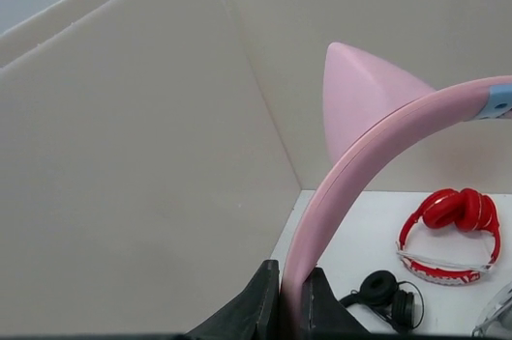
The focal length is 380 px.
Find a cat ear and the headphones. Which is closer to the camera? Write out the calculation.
Cat ear: pixel (364, 88), depth ≈ 14.0 cm
Headphones: pixel (466, 209), depth ≈ 70.3 cm
Compare the depths: 14.0 < 70.3
Answer: cat ear
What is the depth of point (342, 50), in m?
0.154
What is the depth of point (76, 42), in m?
0.432
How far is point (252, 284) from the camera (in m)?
0.115
